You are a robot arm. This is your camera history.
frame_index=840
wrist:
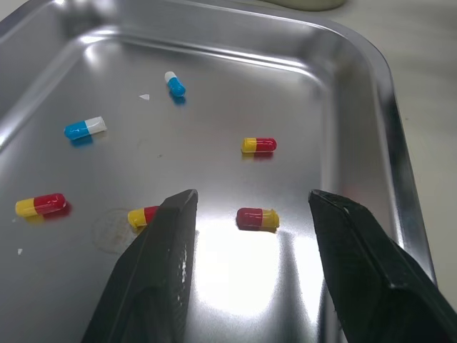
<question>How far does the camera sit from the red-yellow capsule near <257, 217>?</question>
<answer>11.5 cm.</answer>
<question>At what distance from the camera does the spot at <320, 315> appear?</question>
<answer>About 9.9 cm from the camera.</answer>
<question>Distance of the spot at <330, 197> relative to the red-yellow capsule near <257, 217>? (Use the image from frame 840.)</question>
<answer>It's about 3.1 cm.</answer>
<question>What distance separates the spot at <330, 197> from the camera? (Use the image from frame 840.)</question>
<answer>Somewhere near 10.1 cm.</answer>
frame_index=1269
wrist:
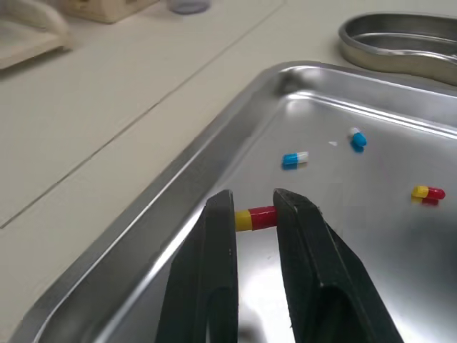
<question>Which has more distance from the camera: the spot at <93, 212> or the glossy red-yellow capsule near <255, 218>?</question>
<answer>The spot at <93, 212> is further.</answer>
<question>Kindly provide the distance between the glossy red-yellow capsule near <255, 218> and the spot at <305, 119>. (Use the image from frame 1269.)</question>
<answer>The distance is about 16.5 cm.</answer>
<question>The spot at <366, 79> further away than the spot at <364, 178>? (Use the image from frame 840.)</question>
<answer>Yes.</answer>
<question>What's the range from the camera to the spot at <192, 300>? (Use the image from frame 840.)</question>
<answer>The camera is 10.0 cm from the spot at <192, 300>.</answer>
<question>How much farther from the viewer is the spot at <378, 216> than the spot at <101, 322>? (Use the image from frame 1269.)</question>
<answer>4.6 cm more distance.</answer>
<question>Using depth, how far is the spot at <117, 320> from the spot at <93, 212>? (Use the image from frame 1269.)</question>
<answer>Somewhere around 7.0 cm.</answer>
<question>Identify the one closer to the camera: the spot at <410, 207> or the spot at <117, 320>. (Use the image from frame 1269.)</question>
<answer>That's the spot at <117, 320>.</answer>
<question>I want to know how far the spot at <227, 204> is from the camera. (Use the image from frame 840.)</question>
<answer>Close to 12.2 cm.</answer>
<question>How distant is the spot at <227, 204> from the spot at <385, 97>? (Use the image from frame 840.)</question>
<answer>About 9.3 cm.</answer>
